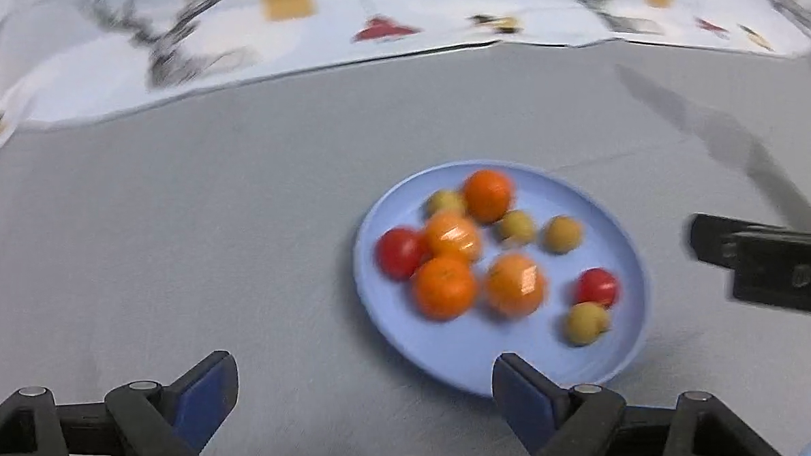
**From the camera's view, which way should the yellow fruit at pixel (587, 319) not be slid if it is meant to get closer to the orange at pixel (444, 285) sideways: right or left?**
Right.

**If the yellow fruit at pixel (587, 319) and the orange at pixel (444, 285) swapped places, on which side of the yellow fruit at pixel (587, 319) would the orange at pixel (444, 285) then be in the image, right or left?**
Right.

